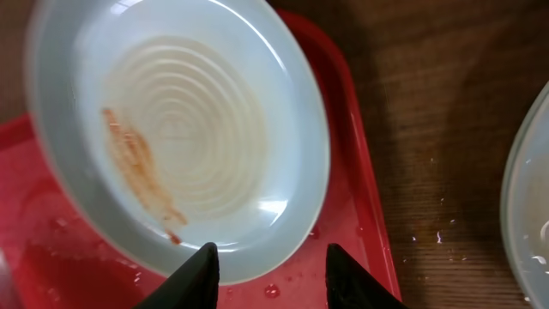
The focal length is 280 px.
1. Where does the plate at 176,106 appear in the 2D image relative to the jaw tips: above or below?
Above
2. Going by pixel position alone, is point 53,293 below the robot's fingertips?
Yes
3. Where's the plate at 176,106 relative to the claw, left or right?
Left
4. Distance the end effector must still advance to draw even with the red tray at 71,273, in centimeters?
10.9 centimeters
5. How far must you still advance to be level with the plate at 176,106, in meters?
0.087 meters
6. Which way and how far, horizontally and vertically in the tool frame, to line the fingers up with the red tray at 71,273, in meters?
0.183 meters to the left; 0.132 meters down
